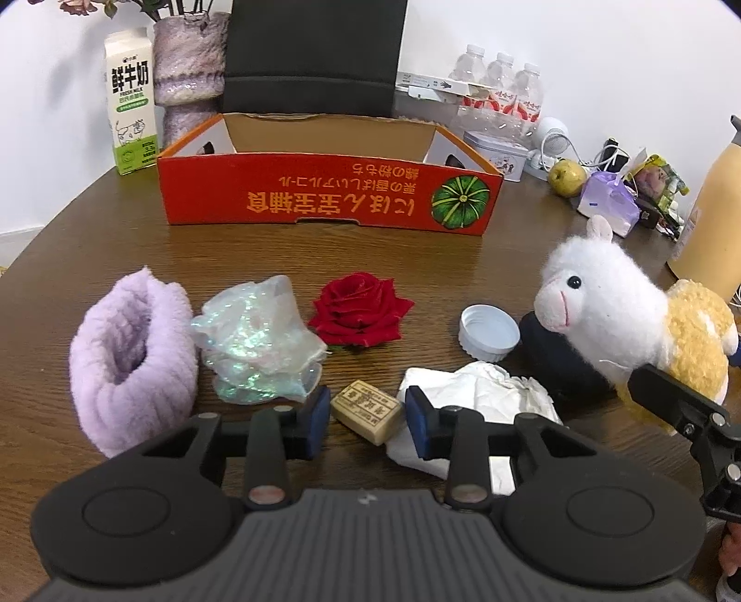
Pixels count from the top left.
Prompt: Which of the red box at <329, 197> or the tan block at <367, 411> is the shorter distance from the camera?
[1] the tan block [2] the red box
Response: [1] the tan block

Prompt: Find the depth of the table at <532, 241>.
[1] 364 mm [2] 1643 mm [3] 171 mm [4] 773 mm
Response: [1] 364 mm

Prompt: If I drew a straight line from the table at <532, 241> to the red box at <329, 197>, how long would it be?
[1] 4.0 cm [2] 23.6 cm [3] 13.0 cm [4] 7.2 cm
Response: [2] 23.6 cm

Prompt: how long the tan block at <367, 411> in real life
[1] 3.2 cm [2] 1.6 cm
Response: [1] 3.2 cm

